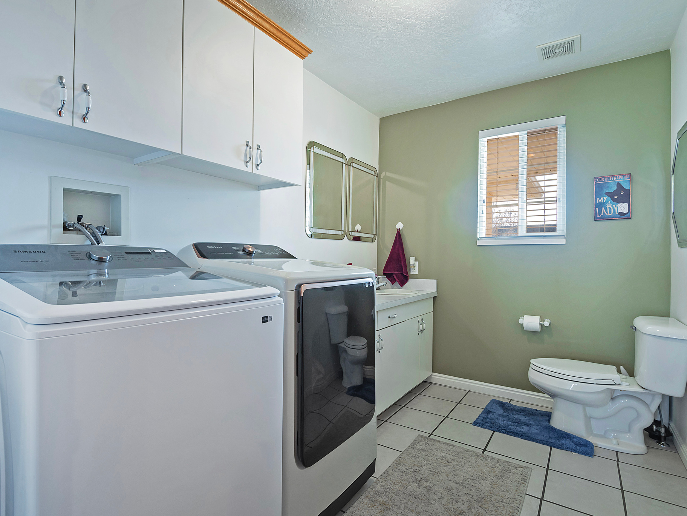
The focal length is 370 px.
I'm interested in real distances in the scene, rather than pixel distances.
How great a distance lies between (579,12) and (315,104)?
5.64ft

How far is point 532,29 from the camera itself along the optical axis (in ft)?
7.46

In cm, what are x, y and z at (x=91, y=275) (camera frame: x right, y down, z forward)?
(-85, 6, 121)

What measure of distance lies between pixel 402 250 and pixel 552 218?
123cm

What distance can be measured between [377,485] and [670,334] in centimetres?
180

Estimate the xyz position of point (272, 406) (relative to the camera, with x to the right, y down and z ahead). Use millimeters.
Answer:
(-237, 491, 1212)

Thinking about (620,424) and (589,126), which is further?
(589,126)

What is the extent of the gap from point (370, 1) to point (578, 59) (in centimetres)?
163

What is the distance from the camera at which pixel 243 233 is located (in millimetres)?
2264

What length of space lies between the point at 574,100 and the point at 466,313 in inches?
72.2

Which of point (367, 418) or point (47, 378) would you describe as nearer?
point (47, 378)

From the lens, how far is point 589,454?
7.22 ft

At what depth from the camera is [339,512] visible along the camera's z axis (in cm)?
170

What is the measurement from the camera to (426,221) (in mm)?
3446

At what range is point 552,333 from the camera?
9.51 ft

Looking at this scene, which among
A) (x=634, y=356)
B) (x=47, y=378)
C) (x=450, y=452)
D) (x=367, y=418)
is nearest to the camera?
(x=47, y=378)

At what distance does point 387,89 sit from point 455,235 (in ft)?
4.49

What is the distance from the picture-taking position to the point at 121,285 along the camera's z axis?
3.47 ft

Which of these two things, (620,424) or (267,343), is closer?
(267,343)

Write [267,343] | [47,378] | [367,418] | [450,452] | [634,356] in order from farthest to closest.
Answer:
[634,356], [450,452], [367,418], [267,343], [47,378]

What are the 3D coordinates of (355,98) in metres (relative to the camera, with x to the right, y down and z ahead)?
(0.10, -1.41, 3.26)

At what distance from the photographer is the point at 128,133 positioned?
1342mm

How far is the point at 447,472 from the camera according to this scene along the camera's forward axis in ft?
6.61
